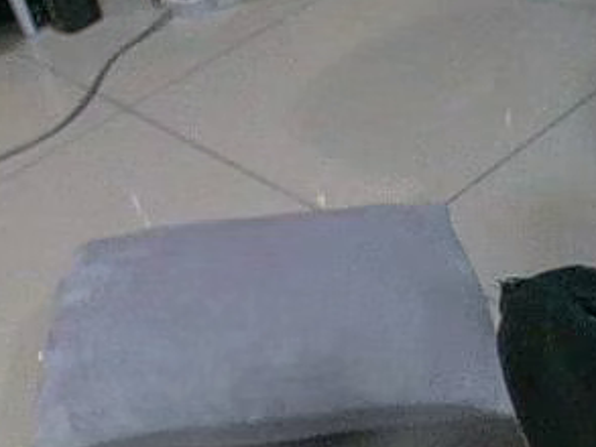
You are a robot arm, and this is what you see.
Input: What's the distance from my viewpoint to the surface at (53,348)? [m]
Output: Roughly 0.773 m
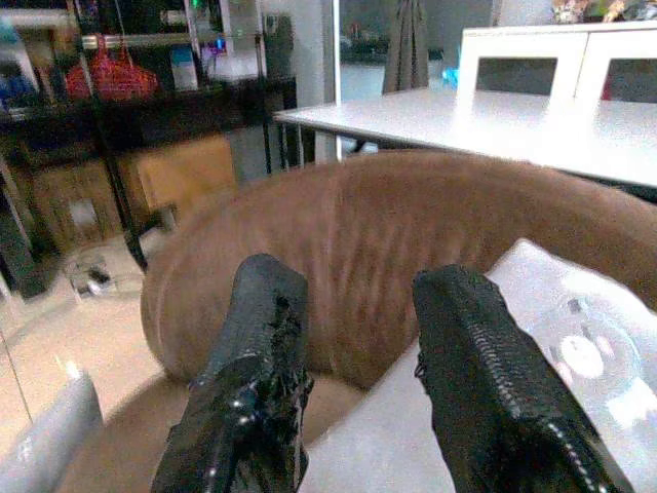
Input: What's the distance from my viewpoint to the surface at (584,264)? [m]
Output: Roughly 0.466 m
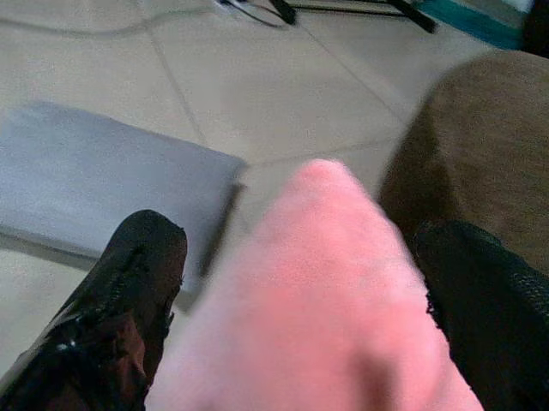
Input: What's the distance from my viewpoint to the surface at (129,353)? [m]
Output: Roughly 0.062 m
